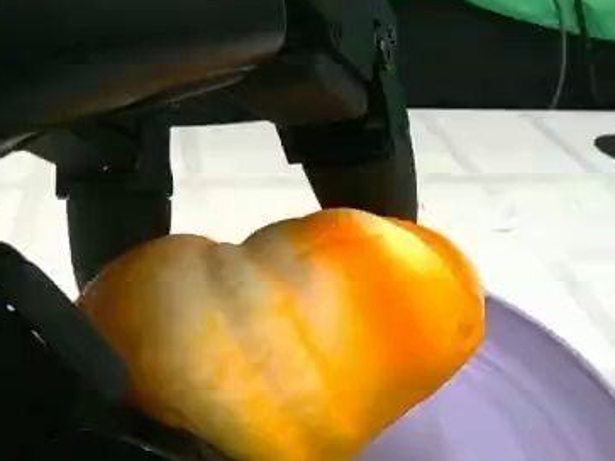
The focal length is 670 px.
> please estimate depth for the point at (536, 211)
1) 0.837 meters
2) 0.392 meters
2
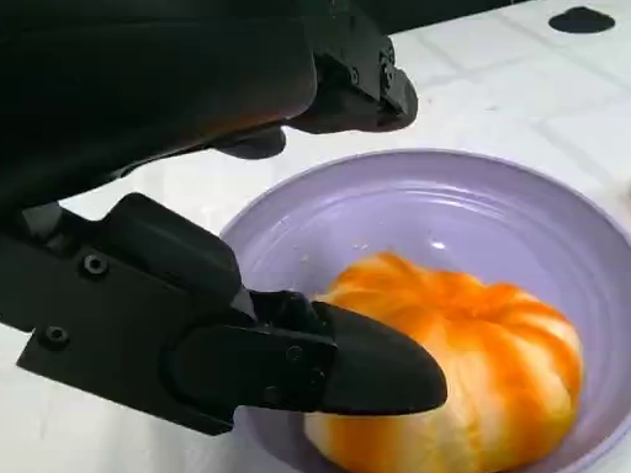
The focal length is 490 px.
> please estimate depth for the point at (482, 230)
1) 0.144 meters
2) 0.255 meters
2
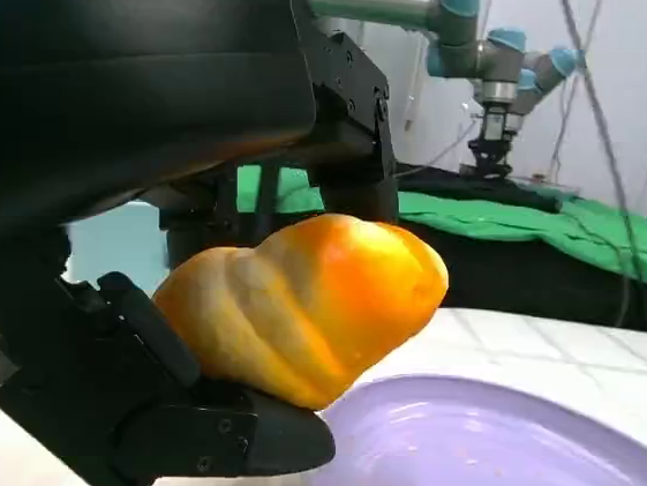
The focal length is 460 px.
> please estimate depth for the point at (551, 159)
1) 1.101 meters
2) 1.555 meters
2
